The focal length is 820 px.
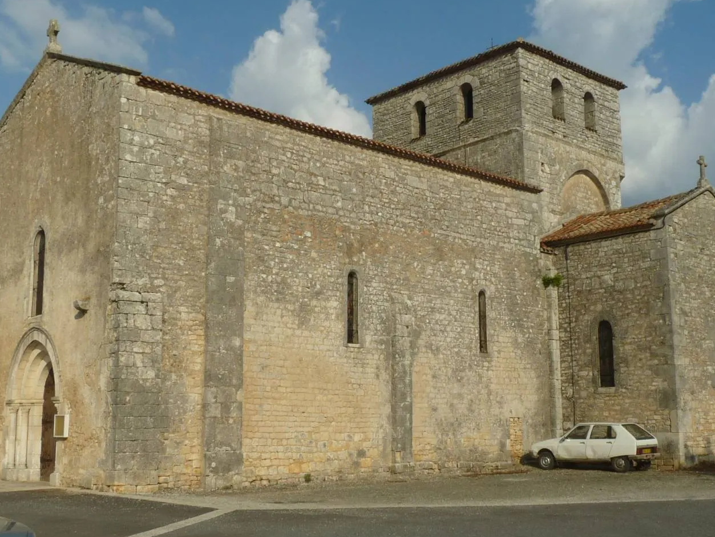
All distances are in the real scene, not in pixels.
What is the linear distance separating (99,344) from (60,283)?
239 centimetres

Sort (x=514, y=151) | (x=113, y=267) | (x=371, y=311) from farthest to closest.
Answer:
(x=514, y=151) → (x=371, y=311) → (x=113, y=267)

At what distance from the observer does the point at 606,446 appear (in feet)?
63.1

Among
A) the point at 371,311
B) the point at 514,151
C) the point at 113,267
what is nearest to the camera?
the point at 113,267

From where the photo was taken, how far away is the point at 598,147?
87.7 ft

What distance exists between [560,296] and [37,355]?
13.4 meters

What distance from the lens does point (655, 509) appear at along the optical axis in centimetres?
1208

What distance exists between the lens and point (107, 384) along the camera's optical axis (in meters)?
14.7

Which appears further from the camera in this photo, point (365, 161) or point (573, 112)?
point (573, 112)

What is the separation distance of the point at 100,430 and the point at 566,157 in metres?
16.5

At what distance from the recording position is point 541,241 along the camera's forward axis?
22.9 meters

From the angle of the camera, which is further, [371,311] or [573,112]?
[573,112]

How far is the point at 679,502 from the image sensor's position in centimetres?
1294

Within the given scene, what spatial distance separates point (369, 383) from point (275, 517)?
22.9 feet

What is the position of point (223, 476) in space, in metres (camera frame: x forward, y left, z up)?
(15.44, 2.52, -3.90)

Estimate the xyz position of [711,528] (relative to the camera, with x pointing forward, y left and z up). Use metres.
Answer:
(10.28, -4.51, -3.30)

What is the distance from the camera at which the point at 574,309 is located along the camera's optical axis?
22111 millimetres

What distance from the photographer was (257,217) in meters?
16.8

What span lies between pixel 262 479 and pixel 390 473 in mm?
3424

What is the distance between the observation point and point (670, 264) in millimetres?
20511

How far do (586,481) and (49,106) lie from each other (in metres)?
14.2

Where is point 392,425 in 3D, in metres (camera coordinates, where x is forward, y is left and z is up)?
(18.48, -0.79, -3.54)
